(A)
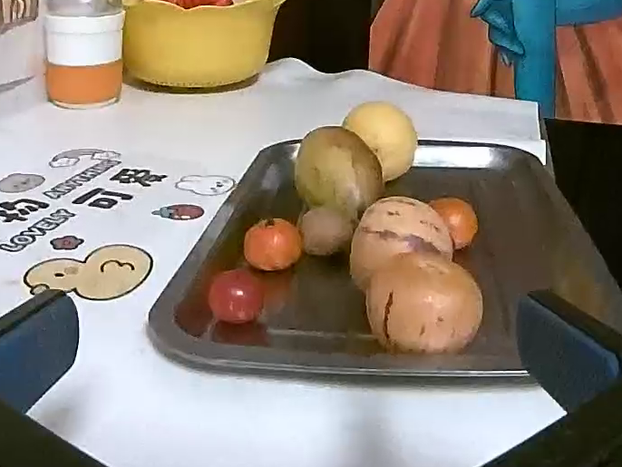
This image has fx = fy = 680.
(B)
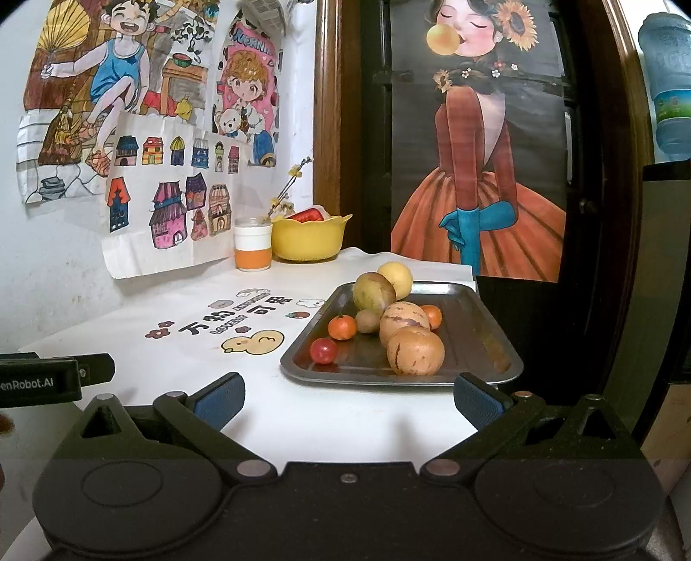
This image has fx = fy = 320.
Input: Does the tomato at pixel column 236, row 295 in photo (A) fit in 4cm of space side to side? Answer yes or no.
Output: yes
